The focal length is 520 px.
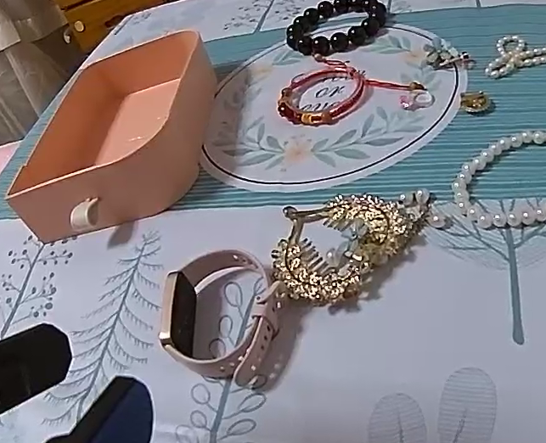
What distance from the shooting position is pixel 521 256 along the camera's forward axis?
227mm

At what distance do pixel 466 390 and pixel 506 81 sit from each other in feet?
0.721

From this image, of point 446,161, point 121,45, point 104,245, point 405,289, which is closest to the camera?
point 405,289

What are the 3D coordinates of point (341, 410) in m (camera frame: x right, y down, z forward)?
(0.027, 0.080, 0.210)

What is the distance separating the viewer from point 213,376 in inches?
9.53

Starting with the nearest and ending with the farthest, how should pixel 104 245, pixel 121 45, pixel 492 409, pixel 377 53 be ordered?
pixel 492 409 < pixel 104 245 < pixel 377 53 < pixel 121 45

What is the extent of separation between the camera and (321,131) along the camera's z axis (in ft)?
1.117

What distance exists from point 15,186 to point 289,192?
0.202 meters

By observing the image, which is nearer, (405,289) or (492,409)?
(492,409)

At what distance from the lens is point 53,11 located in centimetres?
133.6

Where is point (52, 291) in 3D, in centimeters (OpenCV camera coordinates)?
(-15.0, 4.5, 32.6)

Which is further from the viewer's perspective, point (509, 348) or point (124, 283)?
point (124, 283)

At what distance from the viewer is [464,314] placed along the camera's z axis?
0.219m

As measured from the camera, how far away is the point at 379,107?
0.339 m

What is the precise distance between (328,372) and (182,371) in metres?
0.076

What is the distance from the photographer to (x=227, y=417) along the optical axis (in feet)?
0.740

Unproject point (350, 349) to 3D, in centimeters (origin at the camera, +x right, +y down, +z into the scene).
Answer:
(3.4, 5.8, 22.8)

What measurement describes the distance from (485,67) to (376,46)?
0.095 m

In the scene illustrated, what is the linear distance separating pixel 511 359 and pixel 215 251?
157 millimetres

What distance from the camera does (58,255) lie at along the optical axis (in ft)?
1.143

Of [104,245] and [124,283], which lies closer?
[124,283]

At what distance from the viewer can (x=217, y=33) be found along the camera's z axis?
50.7 cm

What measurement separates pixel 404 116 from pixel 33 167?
0.274m
